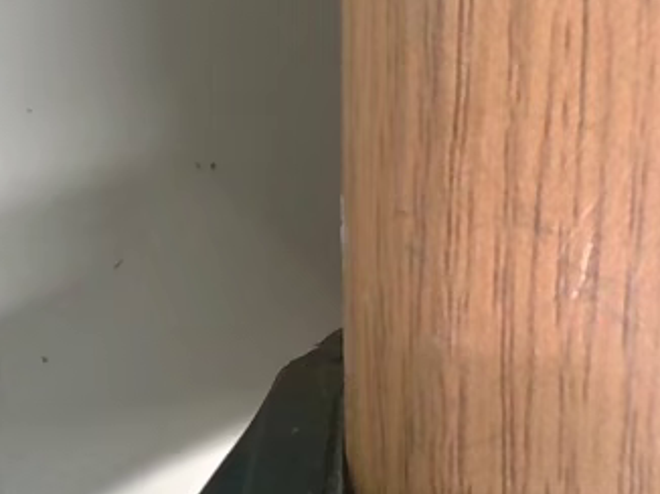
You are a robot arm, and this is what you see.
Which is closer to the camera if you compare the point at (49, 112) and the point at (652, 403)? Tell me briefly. The point at (652, 403), it seems.
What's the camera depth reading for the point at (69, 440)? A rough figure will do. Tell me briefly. About 4 inches from the camera.
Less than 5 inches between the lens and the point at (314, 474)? Yes
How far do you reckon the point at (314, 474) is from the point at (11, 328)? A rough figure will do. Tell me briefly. Close to 2 inches.
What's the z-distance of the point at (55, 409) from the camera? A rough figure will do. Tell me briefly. Close to 4 inches.
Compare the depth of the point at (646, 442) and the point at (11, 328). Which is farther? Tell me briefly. Probably the point at (11, 328).
